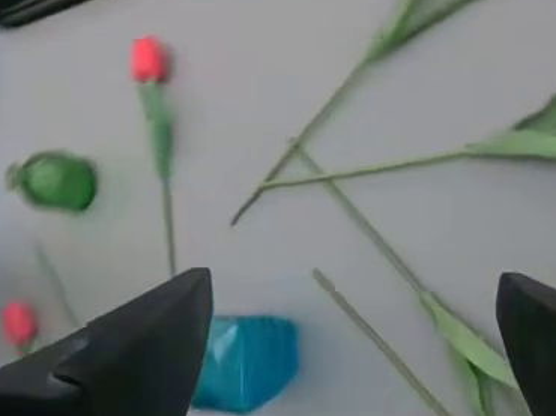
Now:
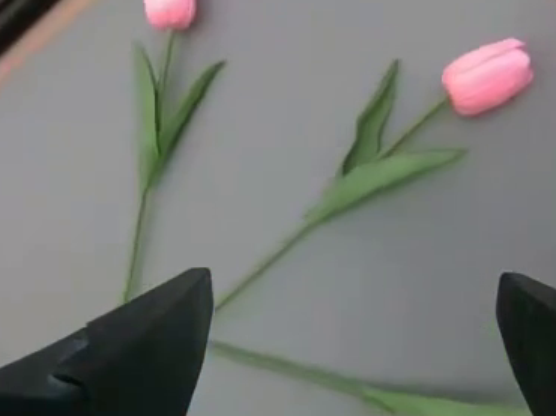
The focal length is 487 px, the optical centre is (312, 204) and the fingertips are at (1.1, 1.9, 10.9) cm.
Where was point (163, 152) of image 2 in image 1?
[393, 42]
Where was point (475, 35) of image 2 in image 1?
out of view
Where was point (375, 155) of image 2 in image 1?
[552, 129]
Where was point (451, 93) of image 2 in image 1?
out of view
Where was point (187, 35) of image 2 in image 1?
out of view
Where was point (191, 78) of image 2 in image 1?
out of view
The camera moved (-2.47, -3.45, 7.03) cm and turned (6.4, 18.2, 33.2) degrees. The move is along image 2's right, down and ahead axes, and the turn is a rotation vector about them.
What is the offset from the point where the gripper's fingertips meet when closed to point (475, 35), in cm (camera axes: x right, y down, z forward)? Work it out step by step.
In image 1: out of view, so can't triangulate
Estimated depth ≈ 28.7 cm
Right of the camera ≈ 9.7 cm
Down from the camera ≈ -10.1 cm
From the fingertips = (right, down, depth) - fingertips = (9.7, -10.1, 28.7) - (1.1, 1.9, 10.9) = (8.6, -12.0, 17.8) cm
Is that point where the fingertips would close? no
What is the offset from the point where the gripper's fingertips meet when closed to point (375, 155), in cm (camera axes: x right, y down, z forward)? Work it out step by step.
In image 1: (552, 129)
Lens distortion: small
With the camera's turn undone = (552, 129) rotated by (-6.4, -18.2, -33.2) degrees = (330, 120)
Parallax in x = 330 - 375 = -45 px
Pixels from centre = 330 - 312 = 18 px
Depth = (focal length * move right - pixels from centre * move ahead) / parallax = (487 * (-2.47) - 18 * 7.03) / (-45) = (-1202.89 - 126.54) / (-45) = -1329.43 / (-45) = 29.5 cm
Right of the camera = (x - centre x) * depth / focal length = (375 - 312) * 29.5 / 487 = 3.8 cm
Down from the camera = (y - centre y) * depth / focal length = (155 - 204) * 29.5 / 487 = -3.0 cm
From the fingertips = (right, down, depth) - fingertips = (3.8, -3.0, 29.5) - (1.1, 1.9, 10.9) = (2.7, -4.9, 18.6) cm
Is that point where the fingertips would close? no
